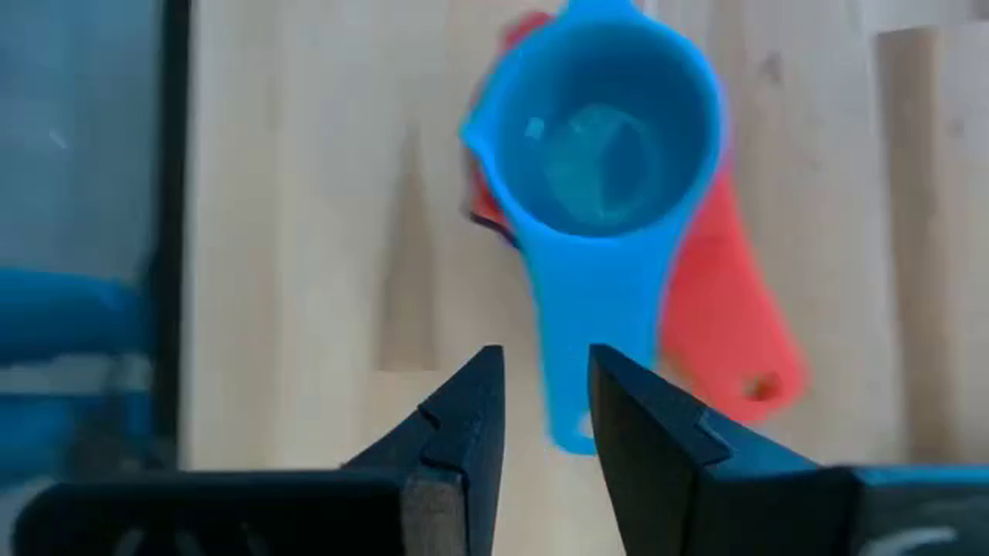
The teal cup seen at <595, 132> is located 10.1 centimetres from the end effector's fingertips.
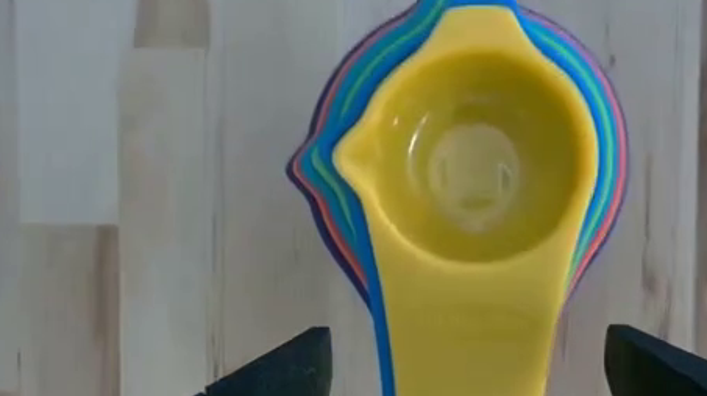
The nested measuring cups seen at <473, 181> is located 4.1 centimetres from the end effector's fingertips.
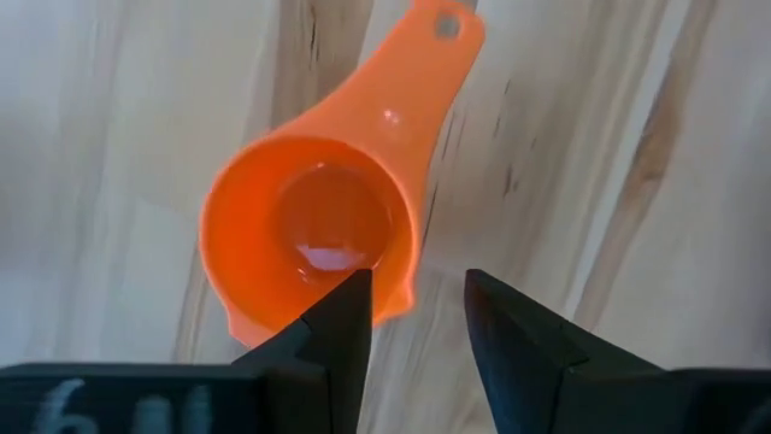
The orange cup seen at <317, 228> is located 7.6 centimetres from the end effector's fingertips.
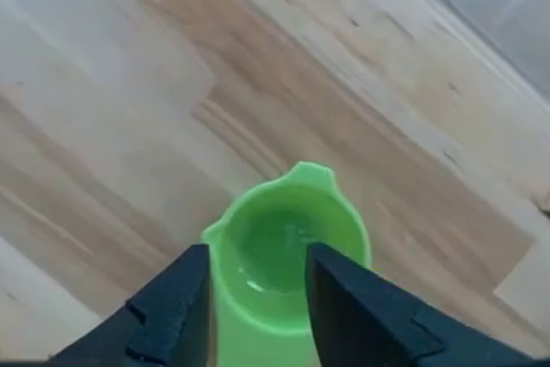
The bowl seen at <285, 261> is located 12.1 centimetres from the end effector's fingertips.
